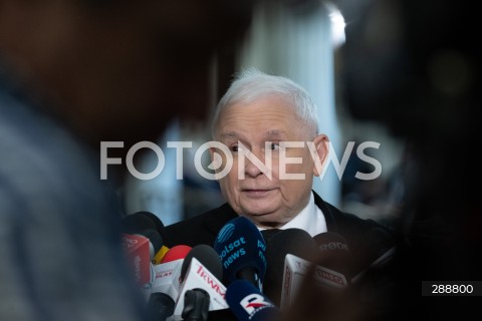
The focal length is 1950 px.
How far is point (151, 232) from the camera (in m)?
2.996
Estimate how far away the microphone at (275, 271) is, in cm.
289.9
